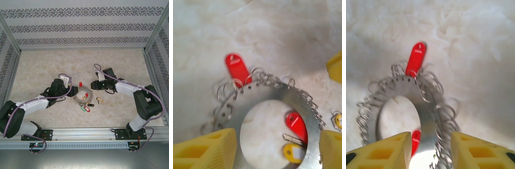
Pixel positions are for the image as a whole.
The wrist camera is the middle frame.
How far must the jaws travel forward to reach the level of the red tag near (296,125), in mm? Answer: Approx. 92 millimetres.
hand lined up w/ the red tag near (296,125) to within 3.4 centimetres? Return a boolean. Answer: false
